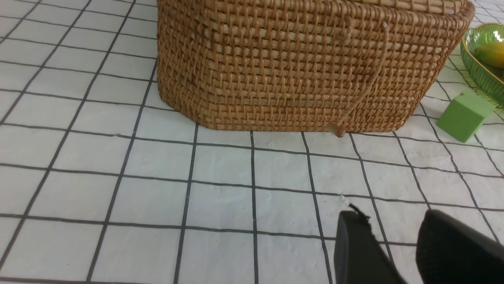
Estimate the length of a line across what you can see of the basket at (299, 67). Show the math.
Physical size ~ 24.9 cm
Opposite edges: (156, 68), (442, 68)
Apparent size = 442 - 156 = 286 px
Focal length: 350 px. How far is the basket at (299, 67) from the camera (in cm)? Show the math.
Depth = focal length * physical size / apparent size = 350 * 24.9 / 286 = 30.5 cm
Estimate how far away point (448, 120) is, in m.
0.37
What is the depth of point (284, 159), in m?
0.31
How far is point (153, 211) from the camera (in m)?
0.25
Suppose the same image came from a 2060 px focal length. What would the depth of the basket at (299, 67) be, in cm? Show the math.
Depth = focal length * physical size / apparent size = 2060 * 24.9 / 286 = 179.3 cm
